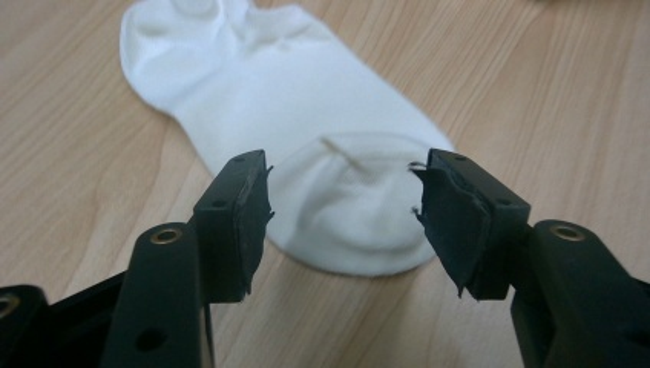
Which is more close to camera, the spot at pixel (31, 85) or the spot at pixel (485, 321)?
spot at pixel (485, 321)
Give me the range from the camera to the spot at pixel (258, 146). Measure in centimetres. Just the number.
14.0
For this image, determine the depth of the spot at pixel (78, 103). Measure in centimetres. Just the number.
15.5
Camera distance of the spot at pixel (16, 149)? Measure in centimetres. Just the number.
14.5
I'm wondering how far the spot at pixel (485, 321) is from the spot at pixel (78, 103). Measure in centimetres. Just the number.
19.2
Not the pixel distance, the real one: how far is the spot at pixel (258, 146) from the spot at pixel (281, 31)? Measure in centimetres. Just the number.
6.4
